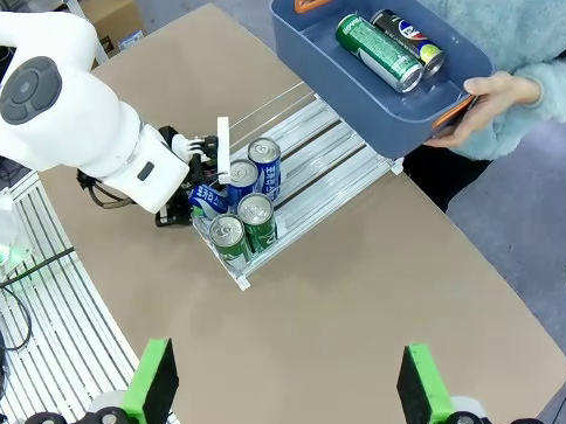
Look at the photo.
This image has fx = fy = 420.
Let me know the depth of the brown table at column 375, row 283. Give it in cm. about 70.1 cm
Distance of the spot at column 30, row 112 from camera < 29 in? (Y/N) Y
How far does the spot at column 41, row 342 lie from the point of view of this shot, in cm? about 80.8 cm
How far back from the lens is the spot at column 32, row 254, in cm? about 90.3 cm
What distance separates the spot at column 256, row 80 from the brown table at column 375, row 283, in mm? about 504 mm
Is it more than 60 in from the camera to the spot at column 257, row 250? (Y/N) N
